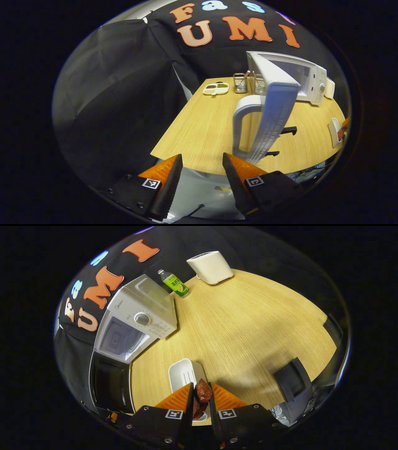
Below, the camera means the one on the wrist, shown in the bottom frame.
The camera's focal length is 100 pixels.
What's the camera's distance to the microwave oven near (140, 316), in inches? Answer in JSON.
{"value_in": 9.1}
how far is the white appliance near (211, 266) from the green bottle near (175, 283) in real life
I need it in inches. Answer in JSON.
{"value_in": 7.0}
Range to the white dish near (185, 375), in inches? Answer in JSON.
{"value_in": 8.7}
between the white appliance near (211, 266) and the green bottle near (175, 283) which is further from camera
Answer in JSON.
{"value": "green bottle"}
